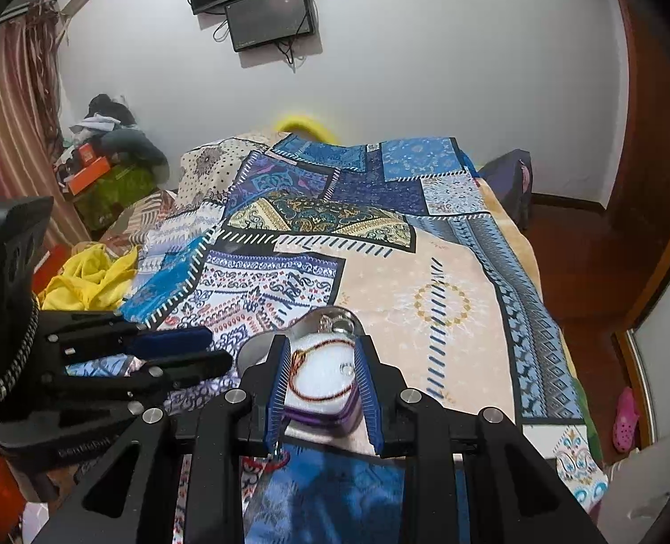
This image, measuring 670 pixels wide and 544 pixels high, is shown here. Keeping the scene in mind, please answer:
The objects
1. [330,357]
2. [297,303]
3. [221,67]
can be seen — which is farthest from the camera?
[221,67]

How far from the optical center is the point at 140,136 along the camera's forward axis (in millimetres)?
1206

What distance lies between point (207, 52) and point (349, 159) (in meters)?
1.107

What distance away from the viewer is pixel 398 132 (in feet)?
4.051

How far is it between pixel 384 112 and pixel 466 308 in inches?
49.34

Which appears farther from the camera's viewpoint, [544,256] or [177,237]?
[544,256]

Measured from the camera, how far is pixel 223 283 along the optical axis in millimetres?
295

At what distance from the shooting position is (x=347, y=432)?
16.3cm

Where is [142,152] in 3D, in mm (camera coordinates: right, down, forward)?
(-1152, -739, 1250)

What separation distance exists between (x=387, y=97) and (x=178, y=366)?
138.0 cm

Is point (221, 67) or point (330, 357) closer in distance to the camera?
point (330, 357)

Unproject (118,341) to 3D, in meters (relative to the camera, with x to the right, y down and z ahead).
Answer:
(-0.129, 0.041, 0.123)

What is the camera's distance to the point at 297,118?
48.66 inches

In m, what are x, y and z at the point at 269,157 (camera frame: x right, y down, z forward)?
(-0.158, -0.284, 0.622)

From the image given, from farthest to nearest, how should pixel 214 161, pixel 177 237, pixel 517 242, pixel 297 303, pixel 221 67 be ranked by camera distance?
pixel 221 67, pixel 214 161, pixel 177 237, pixel 517 242, pixel 297 303

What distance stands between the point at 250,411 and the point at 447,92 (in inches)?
57.20

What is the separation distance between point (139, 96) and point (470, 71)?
1.850m

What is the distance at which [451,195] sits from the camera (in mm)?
519

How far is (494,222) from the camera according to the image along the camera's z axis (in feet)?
1.412

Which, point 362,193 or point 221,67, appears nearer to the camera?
point 362,193

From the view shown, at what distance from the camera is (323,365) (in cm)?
19.5

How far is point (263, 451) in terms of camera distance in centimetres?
6.3

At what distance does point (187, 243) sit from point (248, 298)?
32.2 cm
